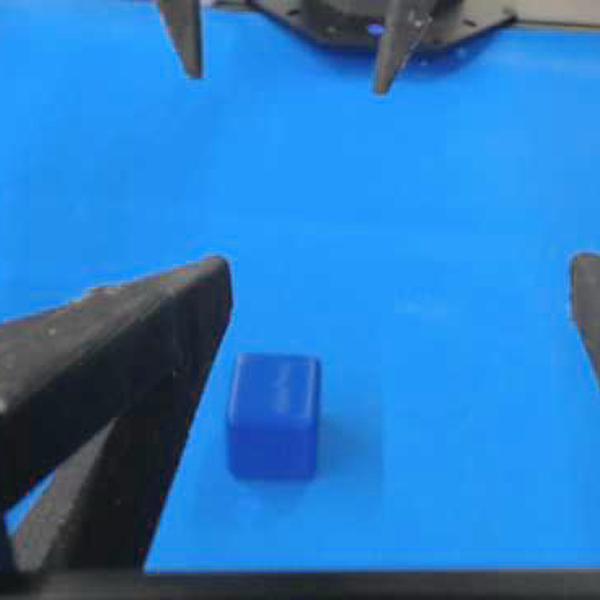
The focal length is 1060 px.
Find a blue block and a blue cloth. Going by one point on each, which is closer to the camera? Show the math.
Blue block: pixel (274, 405), depth ≈ 44.0 cm
Blue cloth: pixel (400, 232), depth ≈ 59.9 cm
Compare the depths: 44.0 < 59.9
Closer to the camera: blue block
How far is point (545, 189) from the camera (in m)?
0.64
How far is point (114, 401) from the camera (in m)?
0.11
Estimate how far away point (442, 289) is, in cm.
56.8
